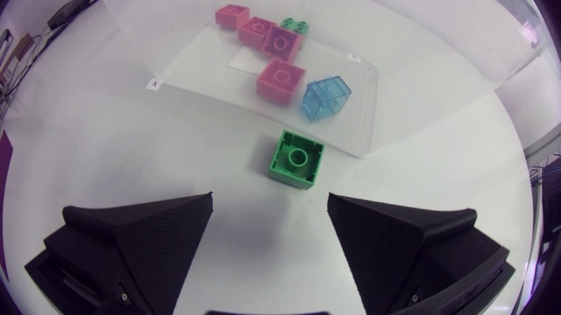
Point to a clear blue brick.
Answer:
(326, 96)

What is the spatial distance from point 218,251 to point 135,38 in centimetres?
30.2

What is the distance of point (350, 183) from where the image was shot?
0.152m

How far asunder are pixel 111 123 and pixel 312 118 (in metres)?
0.202

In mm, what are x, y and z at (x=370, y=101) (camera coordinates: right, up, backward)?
(102, 48, -188)

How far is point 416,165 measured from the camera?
164 millimetres

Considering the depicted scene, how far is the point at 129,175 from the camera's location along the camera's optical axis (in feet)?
0.459

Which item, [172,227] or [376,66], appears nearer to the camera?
[172,227]

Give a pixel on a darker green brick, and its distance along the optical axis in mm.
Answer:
[296,159], 143 mm

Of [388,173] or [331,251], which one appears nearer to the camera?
[331,251]

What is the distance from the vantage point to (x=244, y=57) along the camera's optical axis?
19.8 cm

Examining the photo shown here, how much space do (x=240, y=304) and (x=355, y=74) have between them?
0.246 metres

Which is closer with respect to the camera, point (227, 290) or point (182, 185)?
point (227, 290)

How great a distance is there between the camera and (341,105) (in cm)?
16.3

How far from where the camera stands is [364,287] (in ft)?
0.203

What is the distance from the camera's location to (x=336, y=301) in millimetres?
114

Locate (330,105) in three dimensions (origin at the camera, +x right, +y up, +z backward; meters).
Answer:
(0.048, 0.035, -0.158)

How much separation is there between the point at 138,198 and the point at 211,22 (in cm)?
23.3

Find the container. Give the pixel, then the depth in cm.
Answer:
[202, 60], 19.3 cm

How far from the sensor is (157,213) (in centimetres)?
5.6
